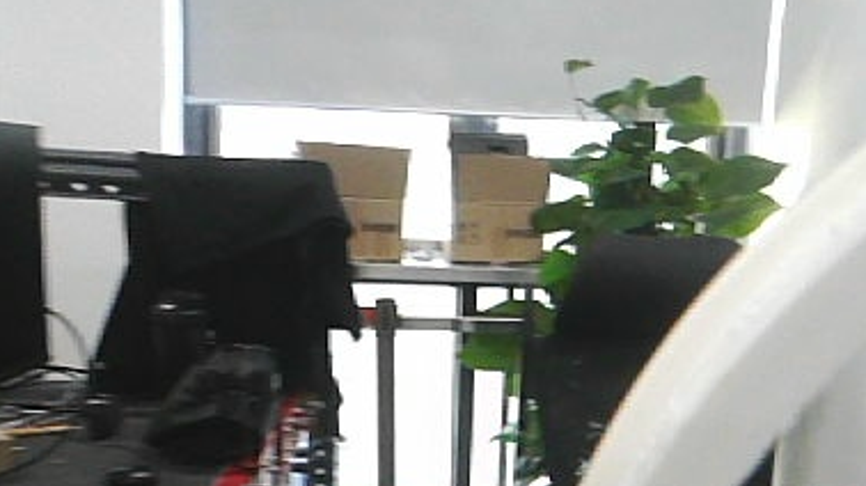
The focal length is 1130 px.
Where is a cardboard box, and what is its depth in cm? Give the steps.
Position in the image: (500, 189)
Endpoints: (499, 263), (502, 157)
Size in the image = √((502 - 499)² + (263 - 157)²) = 106 px
True size ≈ 25.2 cm
Distance from the camera = focal length · true size / size in the image = 1130 · 25.2 / 106 = 268.6 cm
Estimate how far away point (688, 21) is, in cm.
310.8
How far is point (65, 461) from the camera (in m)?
1.495
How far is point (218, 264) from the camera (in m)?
1.812
